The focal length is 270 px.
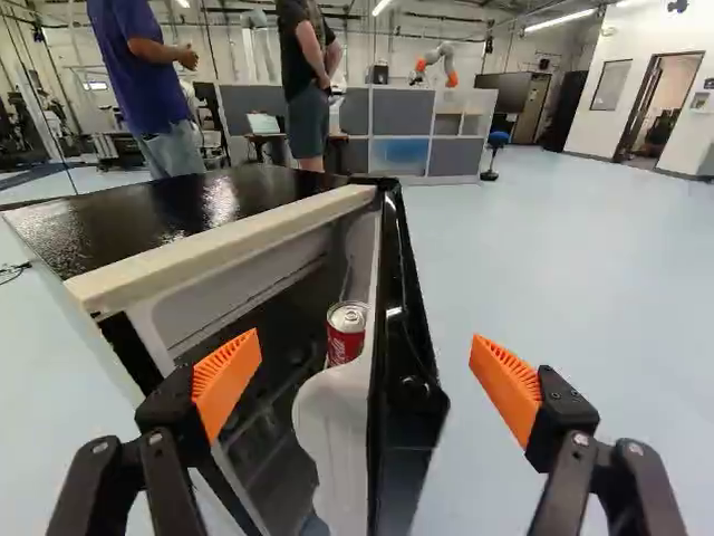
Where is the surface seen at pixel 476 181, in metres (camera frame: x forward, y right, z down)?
(4.107, 1.694, -1.489)

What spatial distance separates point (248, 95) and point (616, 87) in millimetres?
7436

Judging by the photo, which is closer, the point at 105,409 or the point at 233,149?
the point at 105,409

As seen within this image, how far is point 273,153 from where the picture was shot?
307.2 cm

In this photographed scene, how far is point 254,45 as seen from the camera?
9.825 ft

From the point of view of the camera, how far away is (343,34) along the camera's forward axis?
253.56 inches

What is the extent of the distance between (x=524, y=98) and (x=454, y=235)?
665.7 centimetres

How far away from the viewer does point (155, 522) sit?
7.6cm

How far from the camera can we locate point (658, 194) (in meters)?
3.702

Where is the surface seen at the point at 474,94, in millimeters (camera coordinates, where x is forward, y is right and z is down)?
(3454, 1405, -2394)

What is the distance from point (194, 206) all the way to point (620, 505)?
0.476 meters

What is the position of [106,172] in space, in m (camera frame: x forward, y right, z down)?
(4.507, -4.483, -1.818)

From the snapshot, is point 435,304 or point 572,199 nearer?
point 435,304

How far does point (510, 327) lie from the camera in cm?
138.2

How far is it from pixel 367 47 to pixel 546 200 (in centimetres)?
637.0

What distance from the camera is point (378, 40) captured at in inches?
263.18

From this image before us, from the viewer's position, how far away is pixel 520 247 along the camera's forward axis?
2.209 meters

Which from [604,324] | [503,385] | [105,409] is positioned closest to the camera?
[503,385]

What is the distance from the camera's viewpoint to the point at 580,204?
10.625 ft

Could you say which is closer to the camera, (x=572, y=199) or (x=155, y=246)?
(x=155, y=246)

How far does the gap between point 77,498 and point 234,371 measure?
7.2 centimetres

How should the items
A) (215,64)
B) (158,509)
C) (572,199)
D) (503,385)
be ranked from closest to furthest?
(158,509) → (503,385) → (572,199) → (215,64)

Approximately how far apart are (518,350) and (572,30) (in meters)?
8.793
